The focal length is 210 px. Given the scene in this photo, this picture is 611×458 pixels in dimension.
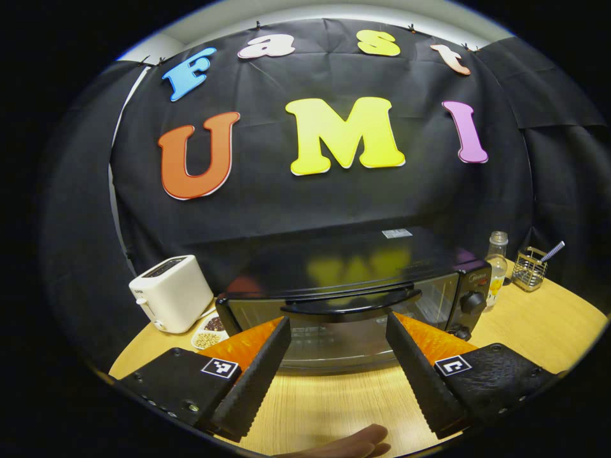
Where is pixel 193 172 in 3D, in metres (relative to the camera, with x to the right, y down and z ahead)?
(-0.349, -0.193, 0.530)

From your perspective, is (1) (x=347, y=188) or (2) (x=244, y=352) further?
(1) (x=347, y=188)

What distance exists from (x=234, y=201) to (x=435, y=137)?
630 mm

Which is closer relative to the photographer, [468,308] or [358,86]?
[468,308]

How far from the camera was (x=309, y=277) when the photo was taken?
8.29 inches

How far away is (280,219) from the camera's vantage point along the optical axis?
0.541 metres

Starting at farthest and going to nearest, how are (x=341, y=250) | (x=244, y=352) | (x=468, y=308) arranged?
(x=341, y=250)
(x=468, y=308)
(x=244, y=352)

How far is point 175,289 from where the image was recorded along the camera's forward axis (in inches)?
14.77

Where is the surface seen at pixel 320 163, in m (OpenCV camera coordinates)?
(0.035, -0.199, 0.516)

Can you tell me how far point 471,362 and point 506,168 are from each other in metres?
0.873

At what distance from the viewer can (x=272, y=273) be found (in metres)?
0.237

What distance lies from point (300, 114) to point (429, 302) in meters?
0.594

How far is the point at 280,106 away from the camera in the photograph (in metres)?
0.505

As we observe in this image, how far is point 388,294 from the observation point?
15.8cm

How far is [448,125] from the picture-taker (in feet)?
1.482

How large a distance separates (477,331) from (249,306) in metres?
0.362

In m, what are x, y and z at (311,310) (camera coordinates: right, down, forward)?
(0.003, 0.076, 0.155)

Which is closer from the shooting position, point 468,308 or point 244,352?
point 244,352

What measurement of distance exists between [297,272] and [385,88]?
0.682m

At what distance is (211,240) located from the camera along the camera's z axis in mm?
556

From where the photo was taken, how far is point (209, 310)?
1.504 feet

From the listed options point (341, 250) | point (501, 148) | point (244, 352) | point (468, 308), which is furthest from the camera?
point (501, 148)

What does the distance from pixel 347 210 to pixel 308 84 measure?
478 mm
